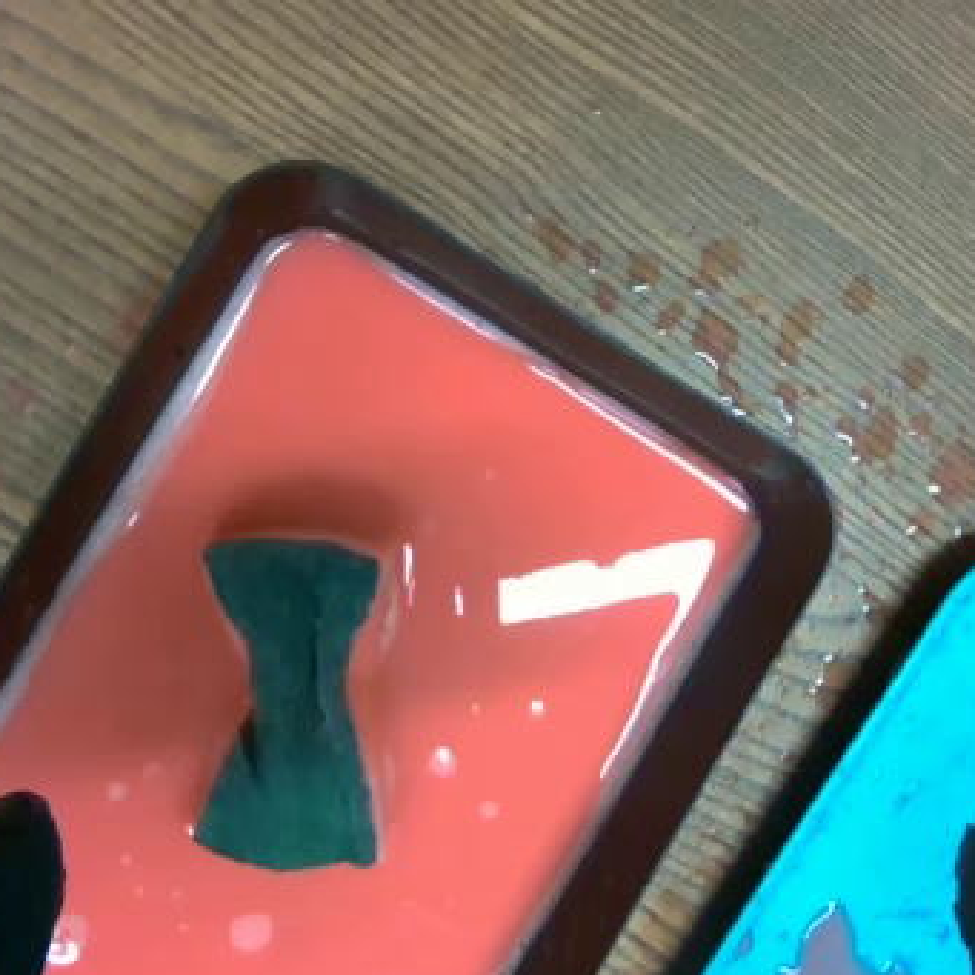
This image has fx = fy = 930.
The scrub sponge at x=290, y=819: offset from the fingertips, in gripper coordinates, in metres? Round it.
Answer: 0.06 m to the left, 0.11 m down and 0.12 m forward
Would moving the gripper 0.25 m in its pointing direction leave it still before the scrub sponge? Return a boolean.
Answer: false
